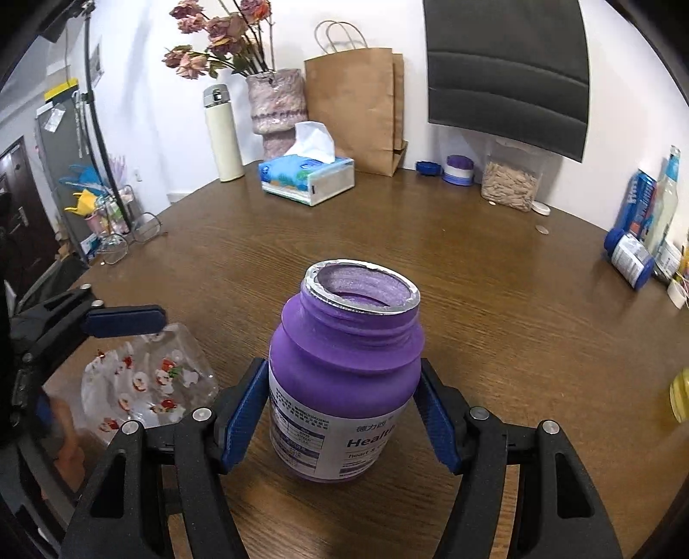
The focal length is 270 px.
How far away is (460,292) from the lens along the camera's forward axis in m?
0.233

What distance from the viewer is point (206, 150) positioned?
0.762 m

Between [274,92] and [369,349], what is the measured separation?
56.4 centimetres

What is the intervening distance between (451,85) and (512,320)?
0.339m

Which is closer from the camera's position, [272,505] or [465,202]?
[272,505]

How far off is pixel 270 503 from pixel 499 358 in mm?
191

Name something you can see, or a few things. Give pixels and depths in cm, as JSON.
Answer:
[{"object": "wooden table", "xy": [495, 301], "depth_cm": 22.0}, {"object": "purple jar", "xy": [345, 387], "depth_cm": 8.0}, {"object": "tissue box", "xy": [308, 179], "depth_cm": 34.9}]

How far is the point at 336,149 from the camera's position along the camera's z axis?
492 mm

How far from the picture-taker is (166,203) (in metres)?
1.133

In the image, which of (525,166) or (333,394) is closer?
(333,394)

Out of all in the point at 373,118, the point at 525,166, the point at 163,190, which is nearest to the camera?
the point at 525,166

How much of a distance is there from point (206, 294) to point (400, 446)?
231mm

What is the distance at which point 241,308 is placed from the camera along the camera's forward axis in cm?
23.6

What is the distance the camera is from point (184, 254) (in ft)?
1.039

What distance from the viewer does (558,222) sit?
0.337 meters

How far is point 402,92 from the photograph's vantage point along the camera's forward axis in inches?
15.42

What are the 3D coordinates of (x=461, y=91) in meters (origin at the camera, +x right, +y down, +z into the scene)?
(0.177, -0.293, 0.273)

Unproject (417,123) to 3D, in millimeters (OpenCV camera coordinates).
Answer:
(156, -341, 438)
